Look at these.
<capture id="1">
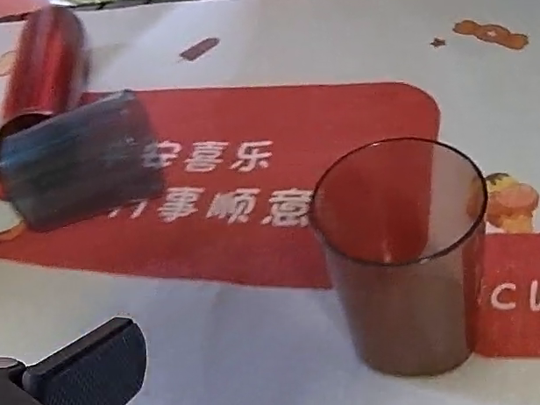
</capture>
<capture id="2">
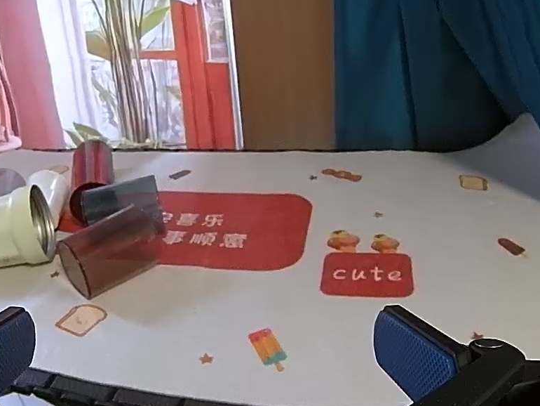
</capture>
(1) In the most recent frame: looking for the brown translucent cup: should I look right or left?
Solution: Left.
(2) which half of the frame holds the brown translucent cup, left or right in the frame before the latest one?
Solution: Right.
